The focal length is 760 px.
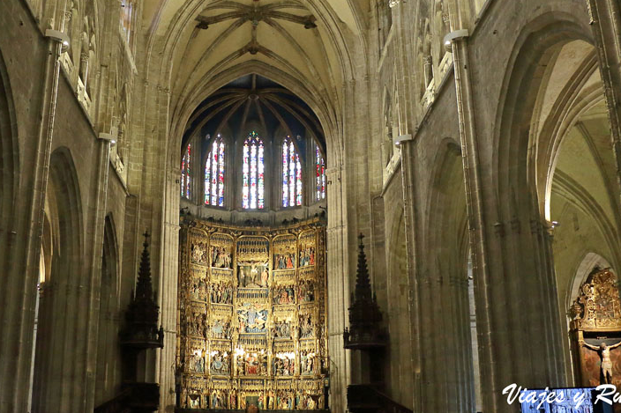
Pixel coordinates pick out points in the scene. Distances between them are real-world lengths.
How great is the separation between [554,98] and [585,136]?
23.3 ft

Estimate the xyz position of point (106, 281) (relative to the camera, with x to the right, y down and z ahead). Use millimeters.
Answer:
(-6510, 2394, 23988)

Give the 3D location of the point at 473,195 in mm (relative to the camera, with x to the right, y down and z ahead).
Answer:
(3014, -202, 14410)

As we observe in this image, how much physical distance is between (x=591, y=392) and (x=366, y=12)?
62.8ft

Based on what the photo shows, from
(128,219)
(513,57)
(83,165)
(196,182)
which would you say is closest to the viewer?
(513,57)

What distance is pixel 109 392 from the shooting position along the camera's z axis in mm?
23146

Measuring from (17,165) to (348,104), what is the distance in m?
17.7

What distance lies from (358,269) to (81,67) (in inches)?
462

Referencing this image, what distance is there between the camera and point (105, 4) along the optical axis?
801 inches

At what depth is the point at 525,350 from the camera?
1306cm

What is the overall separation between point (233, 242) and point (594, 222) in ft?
65.8

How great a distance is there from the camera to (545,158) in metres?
14.7

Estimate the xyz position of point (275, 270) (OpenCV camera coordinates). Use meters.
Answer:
(-1.80, 3.30, 39.22)

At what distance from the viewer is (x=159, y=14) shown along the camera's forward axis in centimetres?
2666

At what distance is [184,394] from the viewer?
3491cm

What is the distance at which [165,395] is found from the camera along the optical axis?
98.8ft

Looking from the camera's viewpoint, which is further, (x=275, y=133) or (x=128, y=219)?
(x=275, y=133)

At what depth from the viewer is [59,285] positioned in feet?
60.5

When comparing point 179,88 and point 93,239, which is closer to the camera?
point 93,239

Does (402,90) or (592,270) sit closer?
(402,90)

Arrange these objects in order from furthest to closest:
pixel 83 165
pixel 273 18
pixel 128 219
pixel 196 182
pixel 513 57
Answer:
pixel 196 182
pixel 273 18
pixel 128 219
pixel 83 165
pixel 513 57

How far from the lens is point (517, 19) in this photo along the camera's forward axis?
1274cm

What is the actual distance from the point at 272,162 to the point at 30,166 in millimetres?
28739
